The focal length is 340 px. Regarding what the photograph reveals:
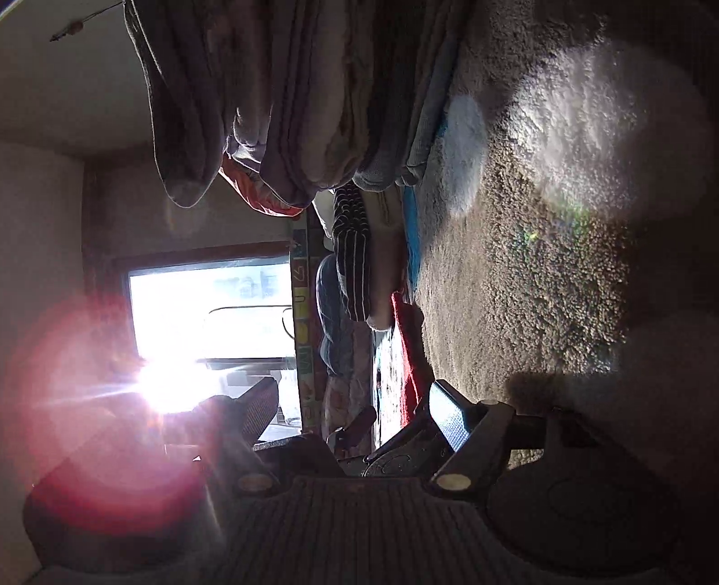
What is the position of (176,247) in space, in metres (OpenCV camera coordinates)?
(-1.138, -0.288, 1.885)

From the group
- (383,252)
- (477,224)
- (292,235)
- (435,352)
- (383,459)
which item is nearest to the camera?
(477,224)

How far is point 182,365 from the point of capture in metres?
2.079

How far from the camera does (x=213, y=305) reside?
2022mm

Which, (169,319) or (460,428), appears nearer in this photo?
(460,428)

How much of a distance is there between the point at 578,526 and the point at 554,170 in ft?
0.271

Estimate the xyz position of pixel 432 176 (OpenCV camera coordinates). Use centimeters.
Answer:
(4.7, -7.5, 20.6)

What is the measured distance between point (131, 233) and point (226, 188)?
75.5 cm

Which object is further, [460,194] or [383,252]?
[383,252]

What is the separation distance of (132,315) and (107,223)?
0.687 metres

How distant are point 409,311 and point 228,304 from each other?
6.310ft

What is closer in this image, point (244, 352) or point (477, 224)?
point (477, 224)

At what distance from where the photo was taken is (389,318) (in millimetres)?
509

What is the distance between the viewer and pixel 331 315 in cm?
148.6

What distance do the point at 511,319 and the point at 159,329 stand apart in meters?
2.431

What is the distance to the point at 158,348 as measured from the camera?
2066 millimetres

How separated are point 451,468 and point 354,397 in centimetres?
149.7

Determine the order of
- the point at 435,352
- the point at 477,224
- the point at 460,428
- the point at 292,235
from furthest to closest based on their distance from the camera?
the point at 292,235, the point at 435,352, the point at 477,224, the point at 460,428

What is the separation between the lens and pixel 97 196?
1.816 metres

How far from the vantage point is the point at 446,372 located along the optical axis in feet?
0.626

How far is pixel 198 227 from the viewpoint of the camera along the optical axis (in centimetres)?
187.5

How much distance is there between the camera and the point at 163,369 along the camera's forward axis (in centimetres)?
208.2

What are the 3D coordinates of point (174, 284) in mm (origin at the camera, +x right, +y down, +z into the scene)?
(-1228, -65, 2013)
